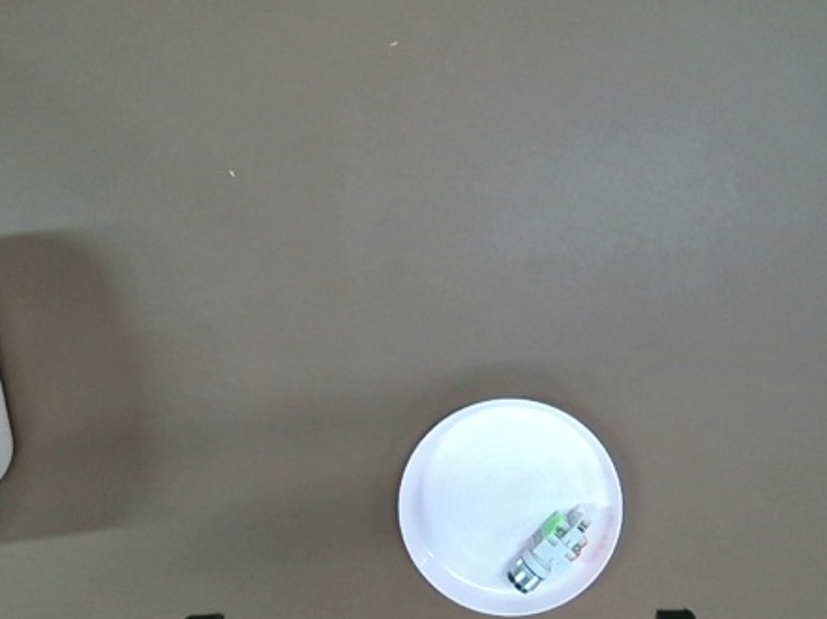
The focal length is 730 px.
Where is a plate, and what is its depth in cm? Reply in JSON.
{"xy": [505, 462], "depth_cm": 60.2}
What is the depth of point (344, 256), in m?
0.593
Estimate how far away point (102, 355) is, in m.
0.607
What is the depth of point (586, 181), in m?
0.582
